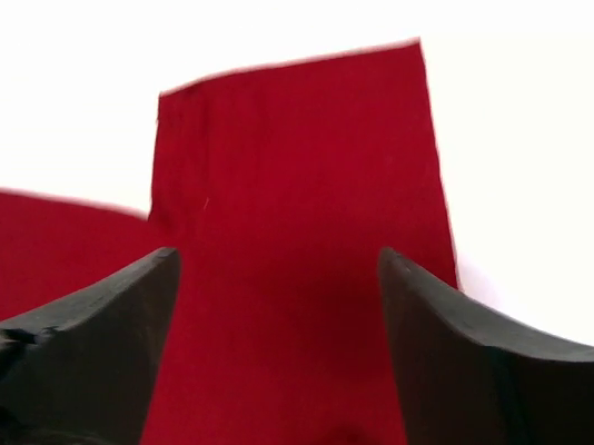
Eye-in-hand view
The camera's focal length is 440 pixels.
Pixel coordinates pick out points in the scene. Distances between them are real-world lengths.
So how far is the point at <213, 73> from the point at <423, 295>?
Around 9.6 inches.

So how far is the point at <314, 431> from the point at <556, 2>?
Around 12.6 inches.

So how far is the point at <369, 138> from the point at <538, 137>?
Around 4.2 inches.

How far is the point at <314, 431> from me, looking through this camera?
Its depth is about 11.5 inches.

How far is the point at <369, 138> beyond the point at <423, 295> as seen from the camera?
That's about 7.2 inches.

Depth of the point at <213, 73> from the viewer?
It's about 11.7 inches away.

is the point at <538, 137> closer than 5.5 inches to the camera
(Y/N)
N

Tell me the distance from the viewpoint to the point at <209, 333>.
11.9 inches.

